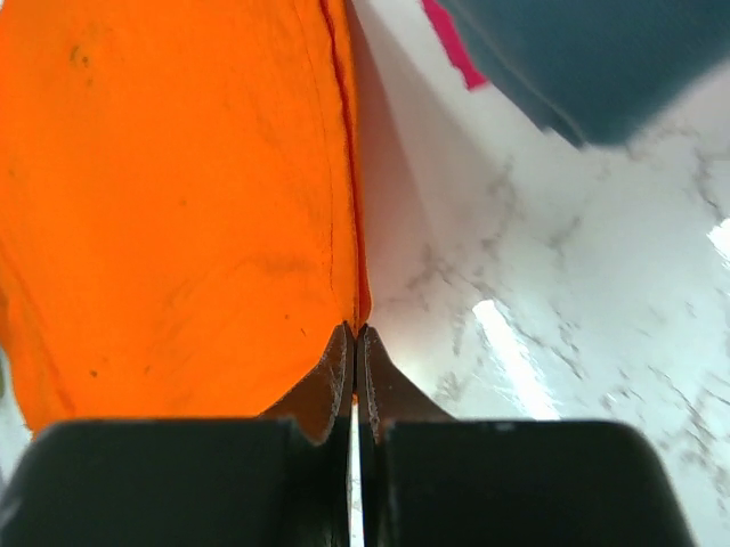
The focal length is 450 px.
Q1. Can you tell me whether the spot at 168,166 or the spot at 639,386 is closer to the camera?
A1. The spot at 639,386.

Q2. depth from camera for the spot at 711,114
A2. 142 mm.

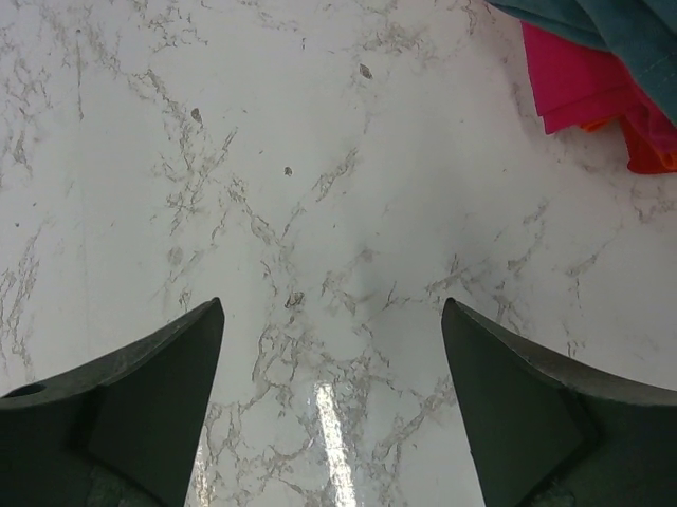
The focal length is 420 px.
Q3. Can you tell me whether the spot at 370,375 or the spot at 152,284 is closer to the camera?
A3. The spot at 370,375.

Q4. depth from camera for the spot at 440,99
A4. 242 mm.

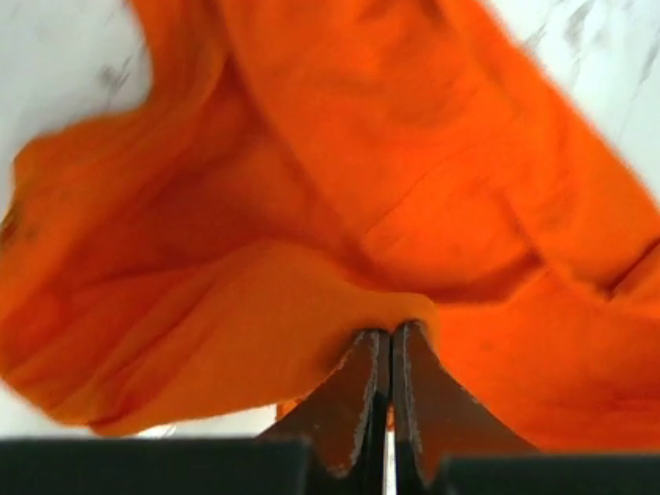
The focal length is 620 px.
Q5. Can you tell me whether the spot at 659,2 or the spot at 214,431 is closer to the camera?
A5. The spot at 214,431.

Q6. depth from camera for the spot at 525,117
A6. 330 mm.

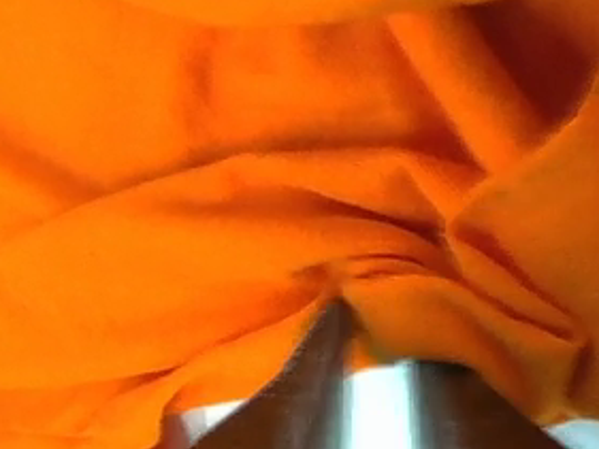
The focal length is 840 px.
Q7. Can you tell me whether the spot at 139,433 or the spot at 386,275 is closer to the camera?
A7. The spot at 386,275.

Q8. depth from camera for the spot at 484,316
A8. 122 mm.

